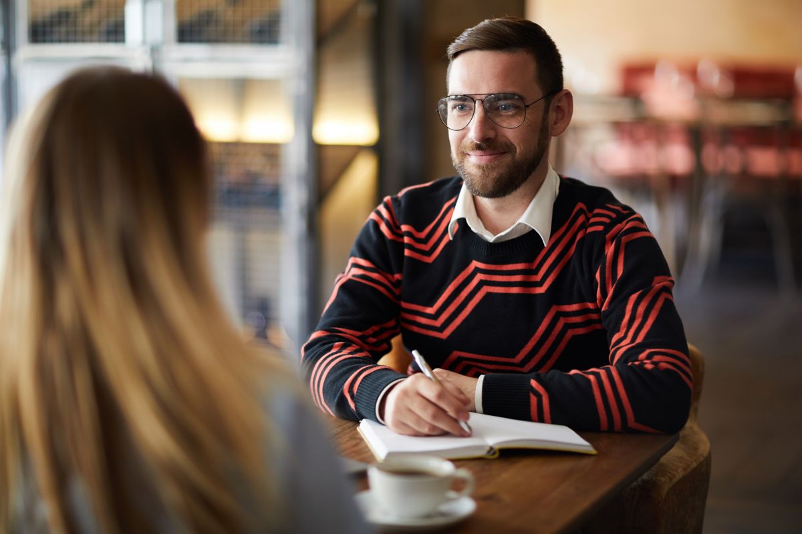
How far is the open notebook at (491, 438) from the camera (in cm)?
218.2
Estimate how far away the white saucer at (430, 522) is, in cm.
195.9
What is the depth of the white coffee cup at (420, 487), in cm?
196.0
